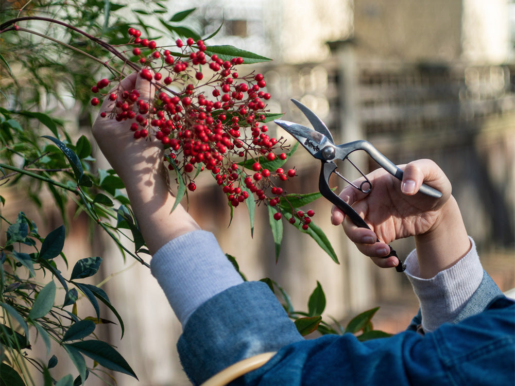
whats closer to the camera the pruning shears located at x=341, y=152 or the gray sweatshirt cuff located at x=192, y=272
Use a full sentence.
Comparing how far the pruning shears located at x=341, y=152 and the gray sweatshirt cuff located at x=192, y=272 are from the camera, the nearer is the gray sweatshirt cuff.
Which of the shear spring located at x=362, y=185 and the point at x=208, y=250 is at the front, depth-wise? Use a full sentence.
Comparing the shear spring located at x=362, y=185 with the point at x=208, y=250, the nearer to the camera is the point at x=208, y=250.
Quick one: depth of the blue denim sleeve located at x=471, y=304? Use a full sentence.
The distance between the lens and the blue denim sleeve located at x=471, y=304 is 32.0 in.
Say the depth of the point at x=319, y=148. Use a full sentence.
The picture puts the point at x=319, y=148 at a depth of 30.5 in.
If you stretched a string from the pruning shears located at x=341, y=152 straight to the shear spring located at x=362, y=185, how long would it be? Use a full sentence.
The 3D distance between the pruning shears located at x=341, y=152 and the shear spring located at x=362, y=185 comes to 2.5 in.
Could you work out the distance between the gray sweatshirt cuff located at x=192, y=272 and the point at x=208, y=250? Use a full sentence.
Measured in 3D, the distance from the gray sweatshirt cuff located at x=192, y=272 to the point at x=208, y=250 is 1.0 in.
